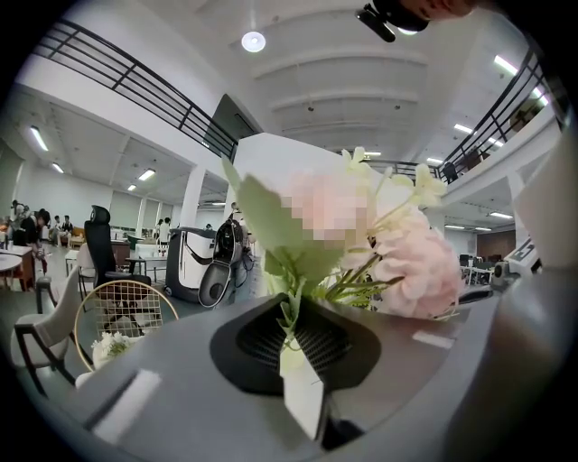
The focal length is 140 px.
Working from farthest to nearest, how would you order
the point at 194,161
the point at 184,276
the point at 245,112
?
1. the point at 245,112
2. the point at 194,161
3. the point at 184,276

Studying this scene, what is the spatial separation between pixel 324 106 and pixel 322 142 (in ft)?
7.073

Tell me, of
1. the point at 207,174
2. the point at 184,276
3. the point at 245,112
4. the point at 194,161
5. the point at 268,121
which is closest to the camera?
the point at 184,276

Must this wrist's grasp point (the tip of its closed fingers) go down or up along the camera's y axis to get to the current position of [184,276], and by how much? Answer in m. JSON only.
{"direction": "down", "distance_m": 0.621}

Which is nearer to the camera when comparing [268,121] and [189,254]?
[189,254]

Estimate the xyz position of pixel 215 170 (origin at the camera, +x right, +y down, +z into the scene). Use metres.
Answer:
(-1.707, -1.384, 2.842)

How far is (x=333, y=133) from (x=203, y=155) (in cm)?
610.8

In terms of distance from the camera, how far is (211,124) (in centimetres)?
273.6

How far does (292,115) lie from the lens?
511.2 centimetres

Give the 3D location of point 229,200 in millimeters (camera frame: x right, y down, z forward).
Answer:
(-1453, -702, 3215)

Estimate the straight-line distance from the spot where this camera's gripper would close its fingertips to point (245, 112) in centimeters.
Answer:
558.2

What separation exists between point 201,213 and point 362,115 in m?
9.070

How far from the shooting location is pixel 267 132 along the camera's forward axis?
4.881m

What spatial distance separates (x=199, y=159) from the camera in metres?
2.398

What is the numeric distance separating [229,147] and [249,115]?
1.685 metres

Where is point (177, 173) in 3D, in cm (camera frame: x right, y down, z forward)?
(-321.7, -160.9, 317.0)

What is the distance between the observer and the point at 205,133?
8.537ft

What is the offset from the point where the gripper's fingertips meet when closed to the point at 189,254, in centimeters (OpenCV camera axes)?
(-139.5, 31.4, 154.5)

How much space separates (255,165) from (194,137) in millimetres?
1571

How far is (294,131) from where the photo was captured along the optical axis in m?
6.067

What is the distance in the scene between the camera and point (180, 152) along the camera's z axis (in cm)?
196.9

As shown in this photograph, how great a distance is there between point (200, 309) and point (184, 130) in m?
3.365

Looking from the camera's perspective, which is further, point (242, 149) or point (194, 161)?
point (242, 149)

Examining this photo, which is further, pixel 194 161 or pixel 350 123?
pixel 350 123

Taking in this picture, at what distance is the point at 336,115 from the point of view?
15.536 feet

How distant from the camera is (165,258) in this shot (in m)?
1.966

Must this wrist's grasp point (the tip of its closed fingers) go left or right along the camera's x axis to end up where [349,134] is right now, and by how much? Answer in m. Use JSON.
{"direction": "right", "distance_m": 3.021}
